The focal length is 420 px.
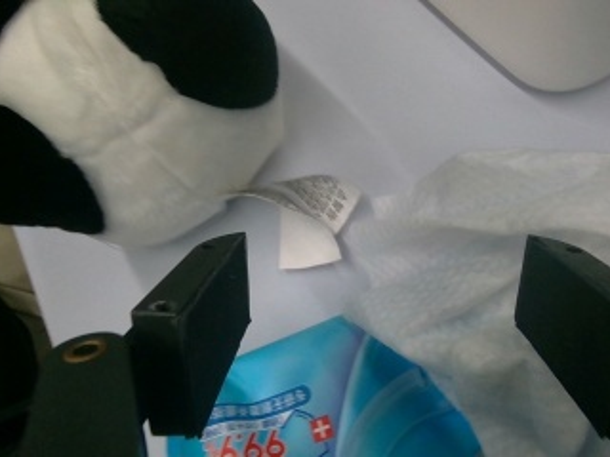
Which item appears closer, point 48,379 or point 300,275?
point 48,379

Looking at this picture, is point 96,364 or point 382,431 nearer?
point 96,364

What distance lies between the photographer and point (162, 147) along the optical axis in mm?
187

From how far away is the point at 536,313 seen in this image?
0.086 meters

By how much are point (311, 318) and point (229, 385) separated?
70 millimetres

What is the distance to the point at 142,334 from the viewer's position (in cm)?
6.9

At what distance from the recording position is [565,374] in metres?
0.075

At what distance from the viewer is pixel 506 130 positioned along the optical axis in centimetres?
21.9

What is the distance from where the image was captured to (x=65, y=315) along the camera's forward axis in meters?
0.244

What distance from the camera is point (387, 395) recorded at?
0.411 feet

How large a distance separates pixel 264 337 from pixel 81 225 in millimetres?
100

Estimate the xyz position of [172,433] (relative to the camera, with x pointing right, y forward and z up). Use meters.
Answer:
(-0.022, 0.073, -0.035)

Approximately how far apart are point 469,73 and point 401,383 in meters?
0.195

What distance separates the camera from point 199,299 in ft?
0.244

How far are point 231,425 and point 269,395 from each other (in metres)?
0.015

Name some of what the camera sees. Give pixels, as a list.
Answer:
- white wipe (500,258)

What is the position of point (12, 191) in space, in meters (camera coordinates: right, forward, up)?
(-0.117, 0.176, 0.015)
